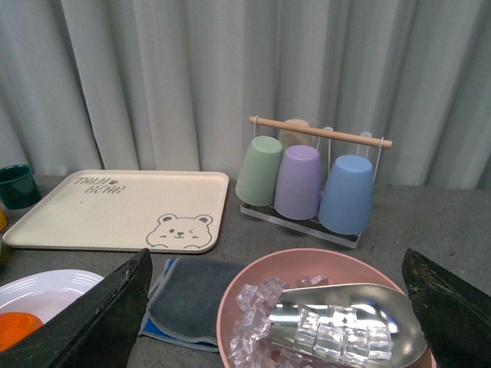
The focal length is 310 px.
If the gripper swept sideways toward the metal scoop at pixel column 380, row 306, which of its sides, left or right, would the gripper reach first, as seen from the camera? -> left
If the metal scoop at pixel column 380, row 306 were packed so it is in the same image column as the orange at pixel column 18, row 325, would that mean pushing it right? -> no
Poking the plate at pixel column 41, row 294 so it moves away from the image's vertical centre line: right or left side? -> right
